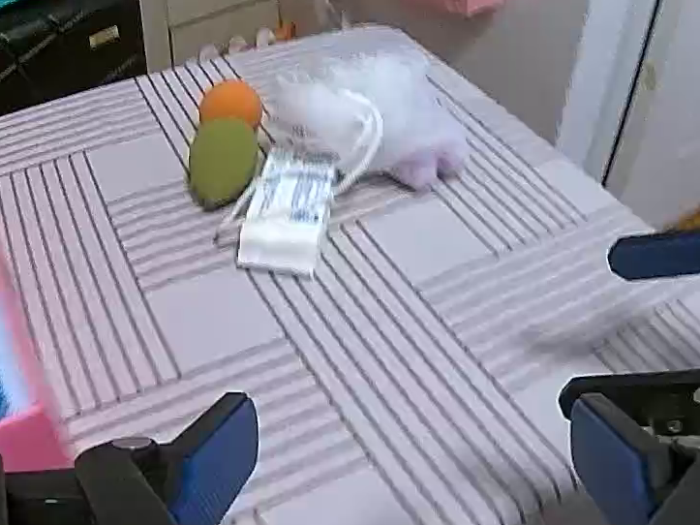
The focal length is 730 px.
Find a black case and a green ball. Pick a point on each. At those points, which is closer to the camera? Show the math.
Black case: pixel (52, 39), depth ≈ 85.6 cm
Green ball: pixel (224, 160), depth ≈ 39.6 cm
Comparison: 39.6 < 85.6
Closer to the camera: green ball
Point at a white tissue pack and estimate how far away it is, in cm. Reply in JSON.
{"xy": [289, 213], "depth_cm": 37.6}
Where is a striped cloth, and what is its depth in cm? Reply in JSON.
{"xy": [362, 339], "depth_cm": 34.6}
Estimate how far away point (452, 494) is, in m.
0.288
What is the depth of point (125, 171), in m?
0.422
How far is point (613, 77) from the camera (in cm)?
106.8
